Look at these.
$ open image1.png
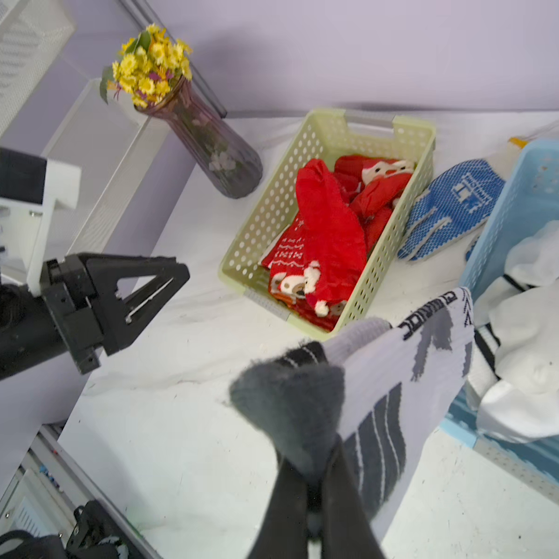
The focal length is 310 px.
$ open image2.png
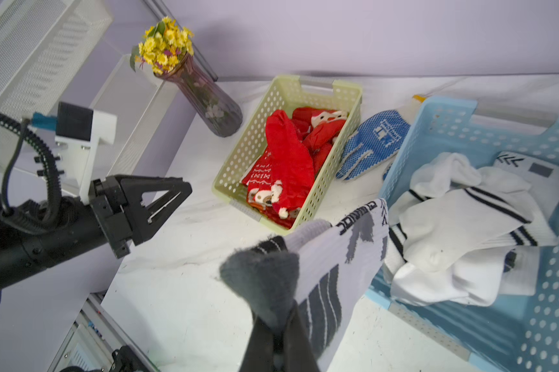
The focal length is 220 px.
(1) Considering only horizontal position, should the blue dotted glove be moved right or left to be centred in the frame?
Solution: left
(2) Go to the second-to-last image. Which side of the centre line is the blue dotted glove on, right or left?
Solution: right
